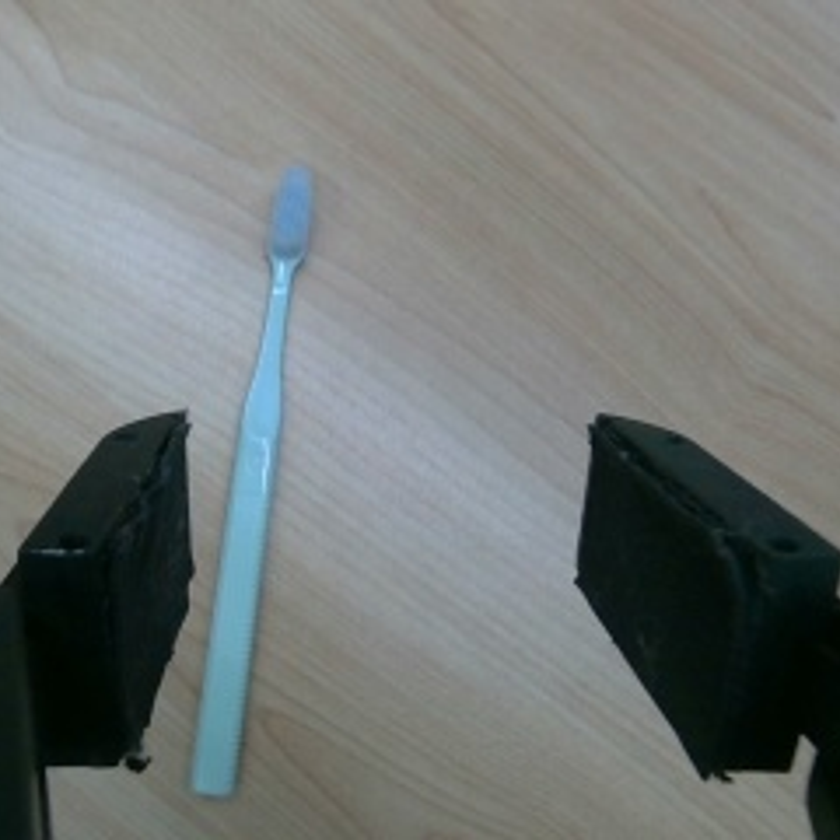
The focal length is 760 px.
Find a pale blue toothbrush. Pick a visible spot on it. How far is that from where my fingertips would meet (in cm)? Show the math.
Where the fingertips would meet: at (380, 464), depth: about 11.2 cm
Pale blue toothbrush: at (253, 474), depth: about 22.9 cm
Forward = object depth - fingertip depth = 22.9 - 11.2 = 11.7 cm
Right of the fingertips: about -2.9 cm
Down from the fingertips: about 1.0 cm
Distance = sqrt(forward^2 + right^2 + down^2) = sqrt(11.7^2 + (-2.9)^2 + 1.0^2) = 12.1 cm
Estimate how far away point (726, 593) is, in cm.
7.0
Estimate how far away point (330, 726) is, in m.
0.222
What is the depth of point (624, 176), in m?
0.261
